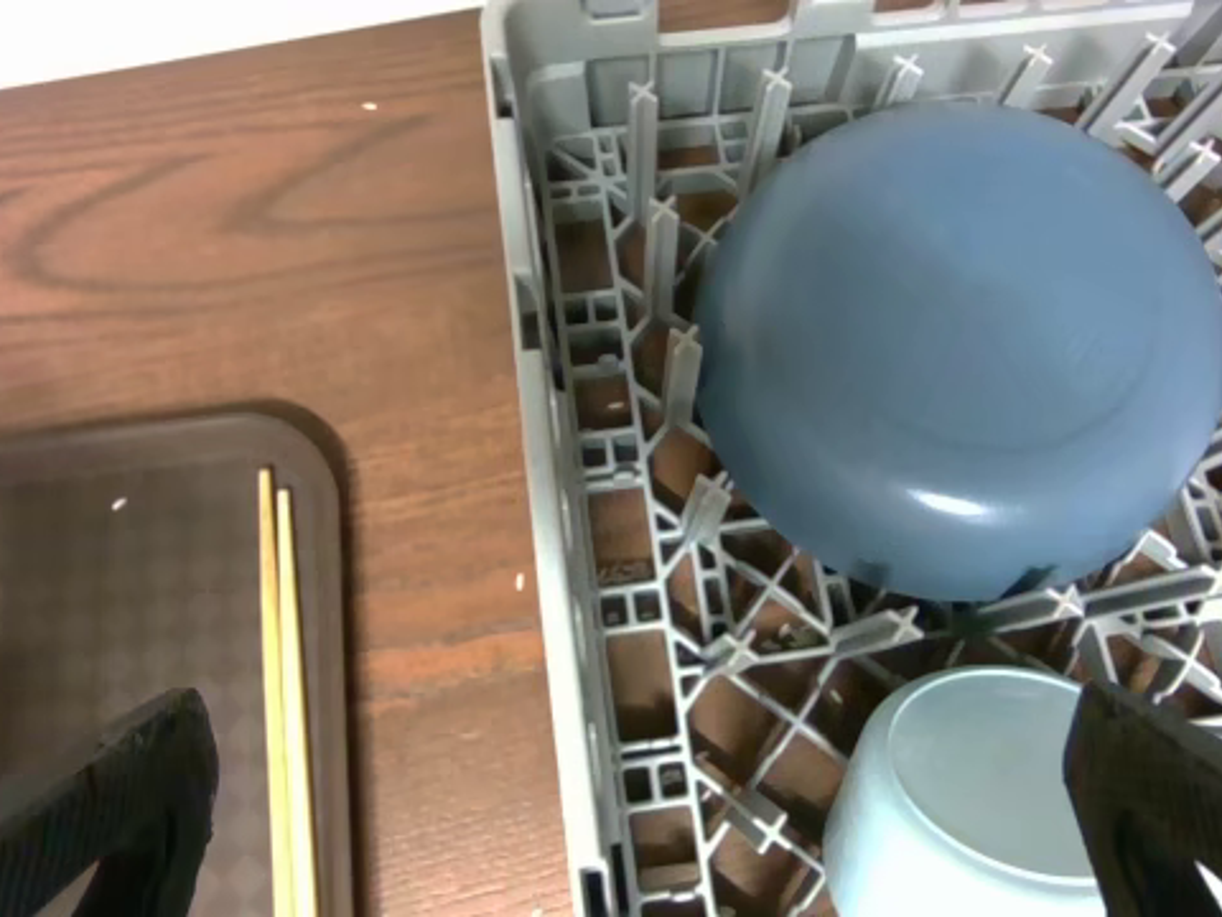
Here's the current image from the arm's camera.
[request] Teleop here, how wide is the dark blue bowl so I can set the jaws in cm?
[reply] 18.1 centimeters
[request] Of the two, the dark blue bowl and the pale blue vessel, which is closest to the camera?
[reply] the pale blue vessel
